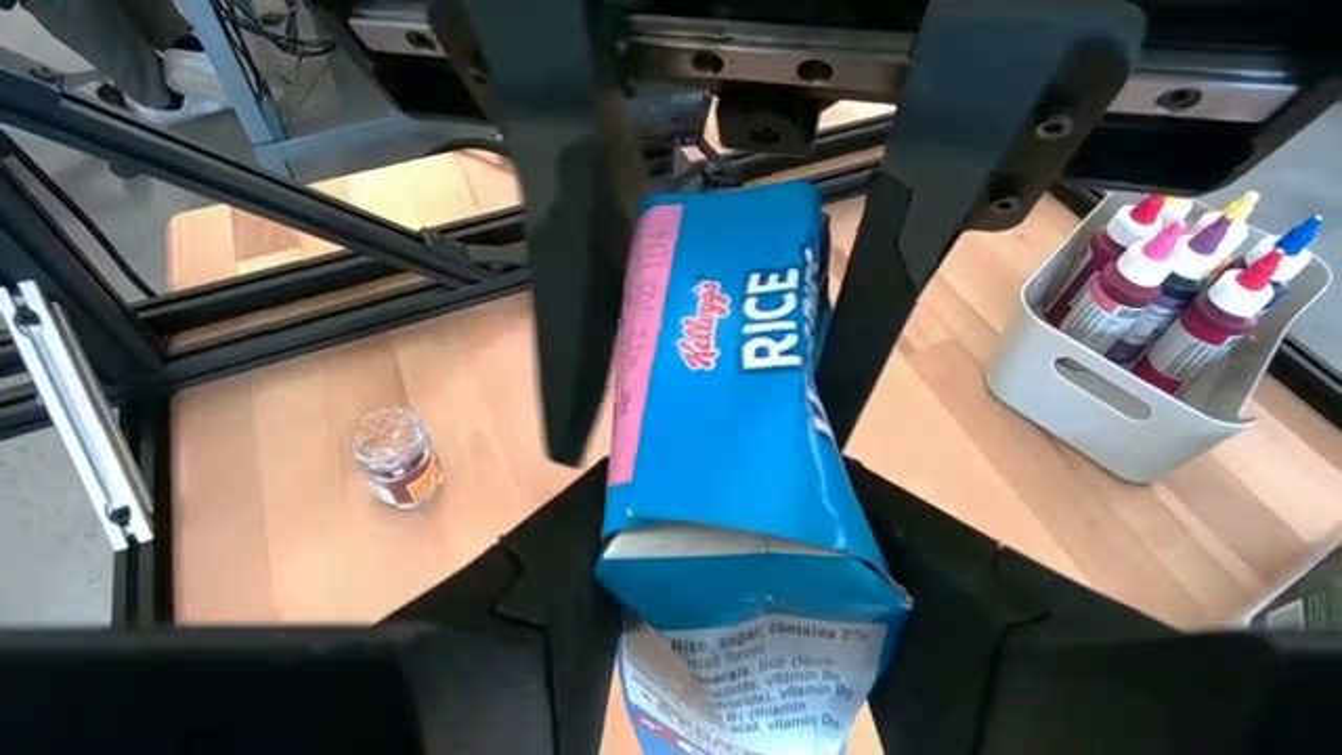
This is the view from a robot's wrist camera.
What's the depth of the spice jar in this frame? Looks like 37.1 cm.
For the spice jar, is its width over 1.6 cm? Yes.
